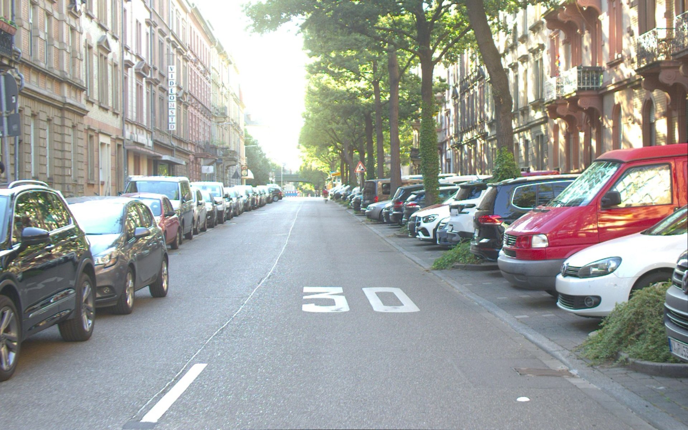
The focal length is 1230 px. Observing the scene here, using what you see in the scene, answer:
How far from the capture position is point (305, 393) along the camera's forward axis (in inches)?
376

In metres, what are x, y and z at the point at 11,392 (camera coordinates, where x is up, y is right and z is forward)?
(-1.42, -2.60, 9.67)

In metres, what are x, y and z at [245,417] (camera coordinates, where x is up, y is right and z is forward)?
(-1.42, -0.66, 8.50)

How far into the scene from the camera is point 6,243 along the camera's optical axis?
10534 millimetres

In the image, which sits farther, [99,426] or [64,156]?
[64,156]

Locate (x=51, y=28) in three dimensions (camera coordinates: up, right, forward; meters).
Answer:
(6.23, -10.00, 42.27)

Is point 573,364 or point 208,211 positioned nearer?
point 573,364

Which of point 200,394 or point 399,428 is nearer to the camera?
point 399,428

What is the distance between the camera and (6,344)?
9969 millimetres

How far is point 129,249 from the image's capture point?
1535 cm

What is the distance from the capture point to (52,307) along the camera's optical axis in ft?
35.7

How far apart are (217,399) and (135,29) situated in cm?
5473

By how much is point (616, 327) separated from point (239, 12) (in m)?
28.4

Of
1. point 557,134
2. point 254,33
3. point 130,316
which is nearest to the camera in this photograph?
point 130,316

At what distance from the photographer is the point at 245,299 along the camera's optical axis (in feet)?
57.4

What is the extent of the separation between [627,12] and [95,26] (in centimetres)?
2163

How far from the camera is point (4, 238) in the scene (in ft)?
38.7

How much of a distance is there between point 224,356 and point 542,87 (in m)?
48.7

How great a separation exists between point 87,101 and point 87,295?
3617 cm

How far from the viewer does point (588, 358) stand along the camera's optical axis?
11.1 meters

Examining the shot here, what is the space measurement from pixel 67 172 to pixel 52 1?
20.5ft

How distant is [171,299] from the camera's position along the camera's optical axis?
57.8ft

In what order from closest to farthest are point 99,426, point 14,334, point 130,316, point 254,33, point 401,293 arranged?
point 99,426 → point 14,334 → point 130,316 → point 401,293 → point 254,33
